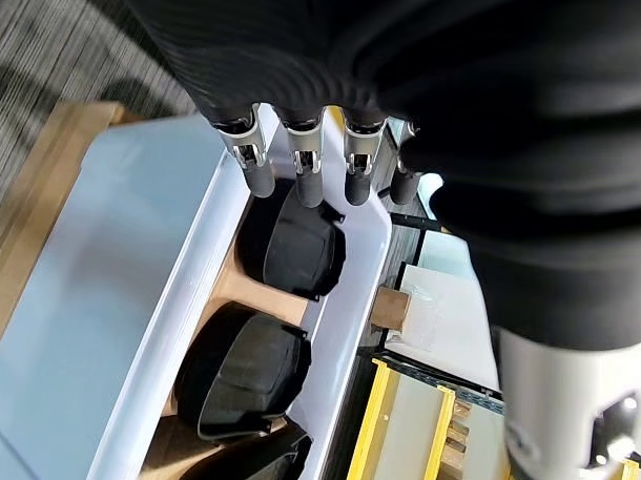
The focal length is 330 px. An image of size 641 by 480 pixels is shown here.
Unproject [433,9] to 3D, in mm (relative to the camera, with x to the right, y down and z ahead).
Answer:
(16, -33, 49)

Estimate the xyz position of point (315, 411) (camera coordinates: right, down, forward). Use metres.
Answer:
(-0.008, 0.279, 0.516)

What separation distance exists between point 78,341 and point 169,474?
0.15 meters

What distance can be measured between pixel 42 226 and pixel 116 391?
10.84 inches

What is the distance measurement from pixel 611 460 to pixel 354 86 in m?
0.10

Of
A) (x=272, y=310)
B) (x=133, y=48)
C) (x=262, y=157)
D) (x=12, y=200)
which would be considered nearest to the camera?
(x=262, y=157)

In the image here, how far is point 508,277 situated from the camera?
60 mm

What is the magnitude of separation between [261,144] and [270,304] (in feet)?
0.98

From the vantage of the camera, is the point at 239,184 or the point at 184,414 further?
the point at 184,414

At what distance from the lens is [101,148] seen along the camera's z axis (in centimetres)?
40.7

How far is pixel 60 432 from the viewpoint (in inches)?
10.43

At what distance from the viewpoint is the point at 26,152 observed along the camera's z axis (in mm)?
505

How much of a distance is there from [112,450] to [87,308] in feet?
0.47

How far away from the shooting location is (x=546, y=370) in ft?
0.20

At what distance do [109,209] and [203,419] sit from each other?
238 millimetres

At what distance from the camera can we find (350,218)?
22.24 inches

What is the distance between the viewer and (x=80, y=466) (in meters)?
0.24

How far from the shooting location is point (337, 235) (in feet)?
1.72

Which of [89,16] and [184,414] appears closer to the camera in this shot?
[184,414]

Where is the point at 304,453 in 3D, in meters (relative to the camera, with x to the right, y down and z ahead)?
(-0.025, 0.321, 0.474)

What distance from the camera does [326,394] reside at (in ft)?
1.71

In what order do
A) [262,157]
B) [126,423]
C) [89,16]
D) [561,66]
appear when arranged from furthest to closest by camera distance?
[89,16], [126,423], [262,157], [561,66]

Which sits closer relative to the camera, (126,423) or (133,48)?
(126,423)
